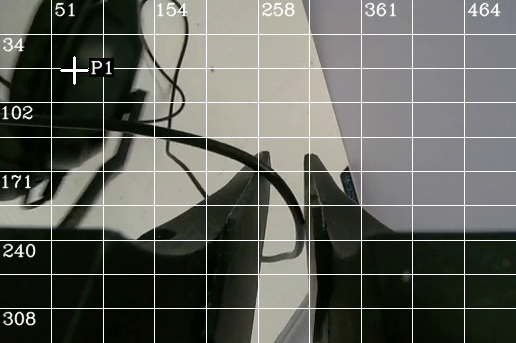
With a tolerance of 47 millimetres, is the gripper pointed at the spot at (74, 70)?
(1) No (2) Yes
1
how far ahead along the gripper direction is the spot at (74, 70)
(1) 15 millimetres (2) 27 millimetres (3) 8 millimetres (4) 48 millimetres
4
